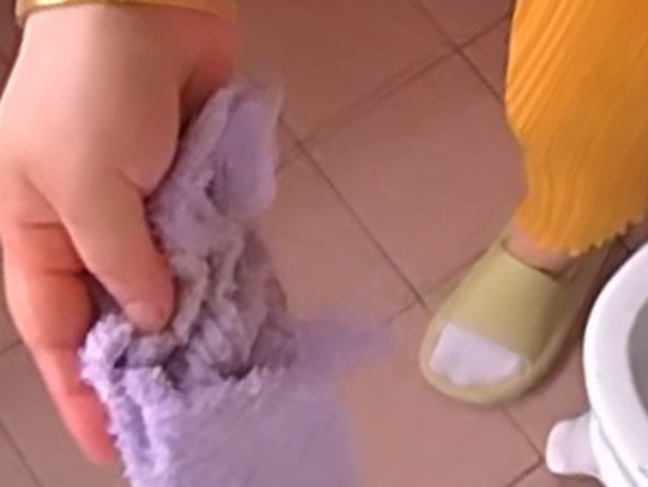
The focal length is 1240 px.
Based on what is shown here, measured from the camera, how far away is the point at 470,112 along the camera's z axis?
1307 millimetres

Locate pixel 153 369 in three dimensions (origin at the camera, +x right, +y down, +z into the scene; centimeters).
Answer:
(-5.0, 3.7, 37.4)

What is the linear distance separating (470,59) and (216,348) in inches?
38.77

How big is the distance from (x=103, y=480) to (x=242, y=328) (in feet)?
2.799

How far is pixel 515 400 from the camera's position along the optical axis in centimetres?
117.5

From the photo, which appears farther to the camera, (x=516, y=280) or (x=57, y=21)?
(x=516, y=280)

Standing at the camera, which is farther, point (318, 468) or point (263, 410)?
point (318, 468)

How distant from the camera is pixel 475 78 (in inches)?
51.99

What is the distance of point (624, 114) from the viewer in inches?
29.44

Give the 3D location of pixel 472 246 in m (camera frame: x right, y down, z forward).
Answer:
(0.149, 0.003, 1.241)

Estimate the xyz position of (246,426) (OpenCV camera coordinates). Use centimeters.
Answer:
(-2.4, 5.6, 38.3)

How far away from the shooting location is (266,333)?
0.397 metres

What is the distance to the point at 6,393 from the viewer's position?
1.232m

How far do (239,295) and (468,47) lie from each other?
3.219 ft

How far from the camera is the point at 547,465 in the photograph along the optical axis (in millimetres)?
1139

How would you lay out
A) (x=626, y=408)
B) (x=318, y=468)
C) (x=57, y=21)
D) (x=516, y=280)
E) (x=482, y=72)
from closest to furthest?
(x=57, y=21)
(x=318, y=468)
(x=626, y=408)
(x=516, y=280)
(x=482, y=72)

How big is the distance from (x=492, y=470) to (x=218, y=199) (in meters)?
0.828

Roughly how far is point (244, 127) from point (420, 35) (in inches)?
38.75

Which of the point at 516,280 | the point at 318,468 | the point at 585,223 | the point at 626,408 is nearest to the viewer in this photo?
the point at 318,468

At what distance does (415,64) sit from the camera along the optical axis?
132.9 cm

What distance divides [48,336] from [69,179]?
5.5 cm

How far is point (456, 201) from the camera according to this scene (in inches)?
49.90

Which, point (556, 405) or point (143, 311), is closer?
point (143, 311)
